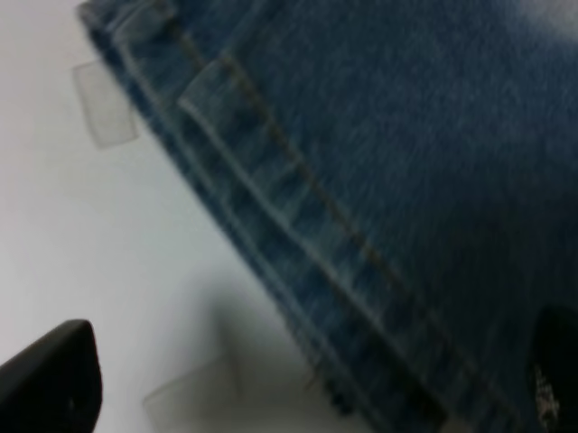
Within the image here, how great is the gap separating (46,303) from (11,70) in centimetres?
7.9

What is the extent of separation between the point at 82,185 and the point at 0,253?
34 mm

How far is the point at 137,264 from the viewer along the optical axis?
19.1 centimetres

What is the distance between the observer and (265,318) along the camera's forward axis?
0.652 ft

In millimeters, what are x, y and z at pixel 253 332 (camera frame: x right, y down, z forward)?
(-13, 42, 197)

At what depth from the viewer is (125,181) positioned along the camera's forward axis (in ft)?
0.632

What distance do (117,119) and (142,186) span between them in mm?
25

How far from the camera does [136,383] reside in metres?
0.187

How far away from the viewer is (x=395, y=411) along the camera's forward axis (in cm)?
17.8

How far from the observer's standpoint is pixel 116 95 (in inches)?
7.67

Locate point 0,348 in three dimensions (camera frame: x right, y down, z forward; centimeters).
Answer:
(-9.3, 4.3, 17.8)

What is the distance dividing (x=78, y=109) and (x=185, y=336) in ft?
0.285

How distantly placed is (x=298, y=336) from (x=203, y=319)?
0.115 ft

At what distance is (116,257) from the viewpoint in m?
0.189

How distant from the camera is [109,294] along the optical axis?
18.8 centimetres

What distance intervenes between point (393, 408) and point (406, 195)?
2.73 inches

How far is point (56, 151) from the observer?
7.42 inches

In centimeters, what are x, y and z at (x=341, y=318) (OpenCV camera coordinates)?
(1.7, 3.3, 17.6)
